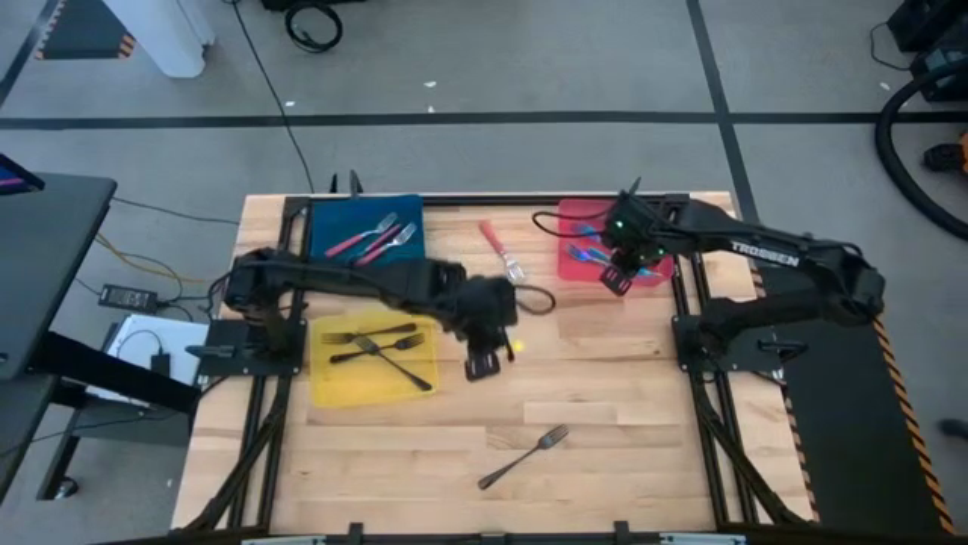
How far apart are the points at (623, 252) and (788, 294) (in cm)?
27.4
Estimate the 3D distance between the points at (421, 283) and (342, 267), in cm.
11.0
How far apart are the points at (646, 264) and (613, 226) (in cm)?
9.6
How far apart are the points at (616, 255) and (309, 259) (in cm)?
56.6
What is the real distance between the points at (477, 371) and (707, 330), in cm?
47.0
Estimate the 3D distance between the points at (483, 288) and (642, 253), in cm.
35.3
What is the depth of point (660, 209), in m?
0.80
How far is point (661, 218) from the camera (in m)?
0.78
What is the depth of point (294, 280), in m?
0.65
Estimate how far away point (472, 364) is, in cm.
75.7
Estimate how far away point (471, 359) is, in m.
0.76
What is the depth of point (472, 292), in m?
0.67
